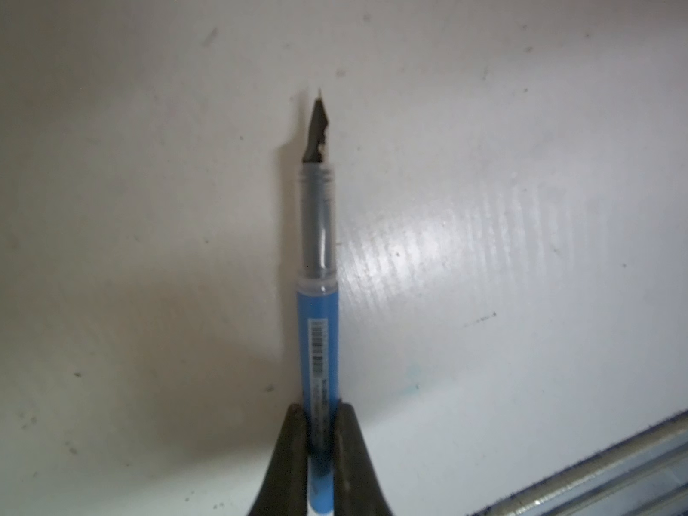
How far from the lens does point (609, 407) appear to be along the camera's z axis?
136 millimetres

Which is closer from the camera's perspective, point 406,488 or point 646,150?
point 646,150

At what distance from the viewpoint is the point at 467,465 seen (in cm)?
12.4

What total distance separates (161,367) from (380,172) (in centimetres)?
8.4

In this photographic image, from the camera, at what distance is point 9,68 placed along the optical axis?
56 mm

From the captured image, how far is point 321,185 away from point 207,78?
3.6 cm

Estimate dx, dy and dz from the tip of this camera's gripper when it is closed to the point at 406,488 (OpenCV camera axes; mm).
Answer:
(34, 37, 26)

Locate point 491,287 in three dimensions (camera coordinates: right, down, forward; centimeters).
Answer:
(4.9, 0.9, 10.1)

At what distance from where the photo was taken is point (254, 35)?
0.07 meters

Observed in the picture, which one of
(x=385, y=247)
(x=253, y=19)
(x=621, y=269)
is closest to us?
(x=253, y=19)

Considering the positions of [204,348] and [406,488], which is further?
[406,488]

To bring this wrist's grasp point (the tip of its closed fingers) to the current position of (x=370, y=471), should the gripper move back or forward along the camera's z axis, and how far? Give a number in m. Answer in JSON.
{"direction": "back", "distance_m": 0.027}

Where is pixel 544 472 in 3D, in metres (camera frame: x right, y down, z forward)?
(0.090, 0.091, 0.139)

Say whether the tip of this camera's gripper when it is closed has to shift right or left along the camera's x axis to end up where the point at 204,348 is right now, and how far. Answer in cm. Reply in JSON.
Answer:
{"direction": "left", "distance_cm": 3.4}

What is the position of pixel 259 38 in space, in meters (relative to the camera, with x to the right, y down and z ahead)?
(-0.020, -0.048, 0.066)

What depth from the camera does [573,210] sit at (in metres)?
0.10

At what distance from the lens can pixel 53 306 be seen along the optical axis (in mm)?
70

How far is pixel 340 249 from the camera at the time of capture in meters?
0.09

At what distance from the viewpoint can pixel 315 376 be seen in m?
0.08

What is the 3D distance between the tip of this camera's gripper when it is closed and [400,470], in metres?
0.05

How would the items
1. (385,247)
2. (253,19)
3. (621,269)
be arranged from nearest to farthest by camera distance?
(253,19) → (385,247) → (621,269)

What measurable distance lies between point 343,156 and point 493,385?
0.322ft

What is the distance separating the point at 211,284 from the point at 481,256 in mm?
84

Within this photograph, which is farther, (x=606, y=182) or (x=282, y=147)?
(x=606, y=182)

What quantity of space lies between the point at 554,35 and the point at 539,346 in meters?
0.09

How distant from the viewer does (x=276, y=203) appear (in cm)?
7.7

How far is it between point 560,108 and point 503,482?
14.1 cm
